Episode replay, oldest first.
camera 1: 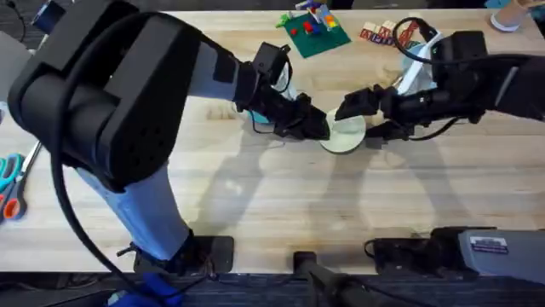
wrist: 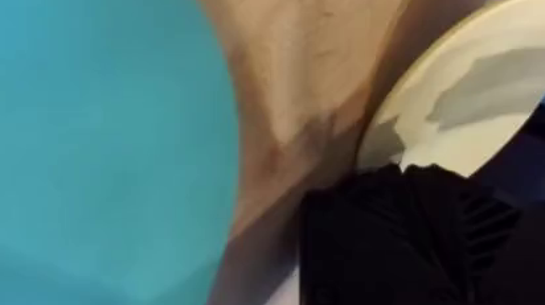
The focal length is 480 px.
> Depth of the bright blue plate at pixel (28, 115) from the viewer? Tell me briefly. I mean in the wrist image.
Somewhere near 53 millimetres.
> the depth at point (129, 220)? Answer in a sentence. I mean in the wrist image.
The depth is 75 millimetres.
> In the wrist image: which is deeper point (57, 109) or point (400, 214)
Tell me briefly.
Point (400, 214), I'd say.
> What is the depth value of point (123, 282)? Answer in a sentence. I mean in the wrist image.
It's about 81 millimetres away.
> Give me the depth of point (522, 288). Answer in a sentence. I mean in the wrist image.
The camera is 130 millimetres from point (522, 288).
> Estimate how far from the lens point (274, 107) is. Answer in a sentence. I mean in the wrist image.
The depth is 113 millimetres.
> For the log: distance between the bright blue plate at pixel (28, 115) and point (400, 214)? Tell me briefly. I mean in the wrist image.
Best guess: 130 millimetres.
